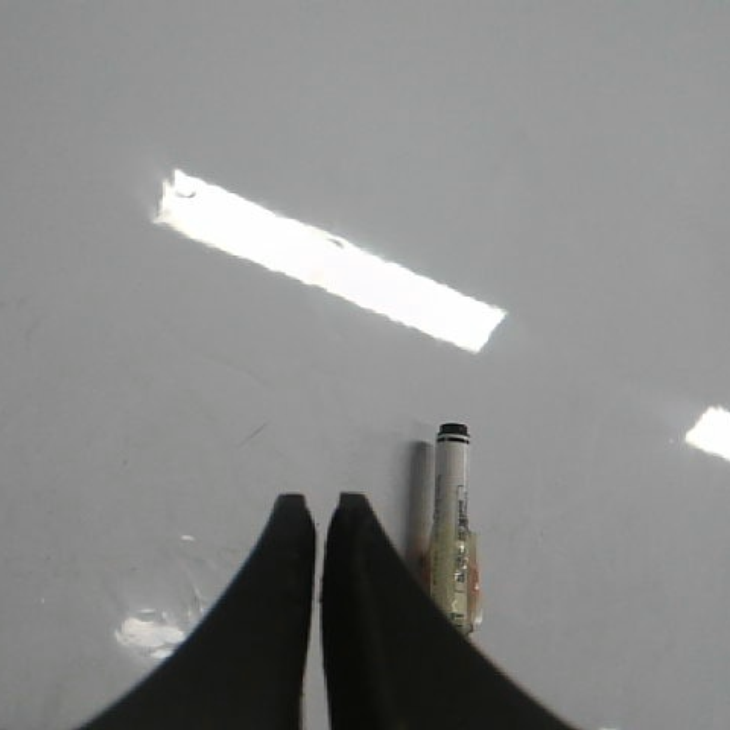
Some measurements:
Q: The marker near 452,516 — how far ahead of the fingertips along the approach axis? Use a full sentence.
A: In the gripper's forward direction, the gap from the tips to the marker near 452,516 measures 181 millimeters.
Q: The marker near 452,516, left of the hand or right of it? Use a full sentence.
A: The marker near 452,516 lies to the gripper's right.
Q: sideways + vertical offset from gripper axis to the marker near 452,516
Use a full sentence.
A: The alignment correction needed for the marker near 452,516 in the tool frame is 59 millimeters right and 117 millimeters down.
